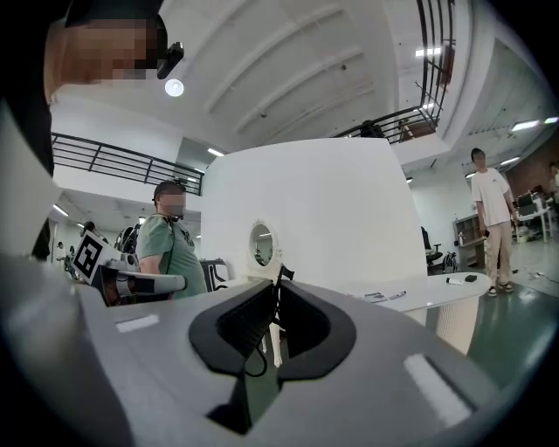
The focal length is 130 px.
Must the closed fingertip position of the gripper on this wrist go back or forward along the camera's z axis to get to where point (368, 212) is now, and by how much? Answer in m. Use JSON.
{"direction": "forward", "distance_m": 0.920}

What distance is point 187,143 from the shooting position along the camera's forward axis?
350.6cm

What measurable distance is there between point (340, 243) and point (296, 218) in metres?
0.540

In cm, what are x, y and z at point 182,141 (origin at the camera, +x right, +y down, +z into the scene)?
(-315.1, -253.0, 338.6)

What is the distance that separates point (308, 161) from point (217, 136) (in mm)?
4398

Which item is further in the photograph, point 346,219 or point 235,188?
point 235,188

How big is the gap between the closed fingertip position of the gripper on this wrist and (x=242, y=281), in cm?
181.3

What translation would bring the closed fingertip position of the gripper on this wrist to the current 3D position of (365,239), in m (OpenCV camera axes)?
(0.755, 0.127, 0.908)

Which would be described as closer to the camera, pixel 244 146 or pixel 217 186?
pixel 217 186

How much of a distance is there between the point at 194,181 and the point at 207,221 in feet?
4.955

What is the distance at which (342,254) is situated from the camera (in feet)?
3.677

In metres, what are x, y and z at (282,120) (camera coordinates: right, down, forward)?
(0.133, -3.795, 4.358)

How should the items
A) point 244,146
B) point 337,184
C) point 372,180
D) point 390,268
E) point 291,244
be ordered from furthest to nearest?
point 244,146 > point 291,244 > point 337,184 > point 372,180 > point 390,268

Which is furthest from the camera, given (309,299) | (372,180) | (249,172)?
(249,172)

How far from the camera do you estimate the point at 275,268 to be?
151.2 cm

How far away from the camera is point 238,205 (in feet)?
7.082

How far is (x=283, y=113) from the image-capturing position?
4.106m

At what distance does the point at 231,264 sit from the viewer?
7.006 ft

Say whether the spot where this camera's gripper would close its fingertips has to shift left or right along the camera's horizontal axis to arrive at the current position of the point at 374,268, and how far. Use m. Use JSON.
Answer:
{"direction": "right", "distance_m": 0.812}

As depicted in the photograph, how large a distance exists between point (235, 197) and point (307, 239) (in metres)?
1.515

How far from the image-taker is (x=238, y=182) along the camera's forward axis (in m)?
2.273

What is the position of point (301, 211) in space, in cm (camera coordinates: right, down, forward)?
(25.1, -8.0, 143.9)

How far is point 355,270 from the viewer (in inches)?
40.62

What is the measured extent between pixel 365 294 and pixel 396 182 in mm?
941

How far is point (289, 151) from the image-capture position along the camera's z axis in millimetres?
1645

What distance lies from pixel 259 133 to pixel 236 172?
12.107 ft
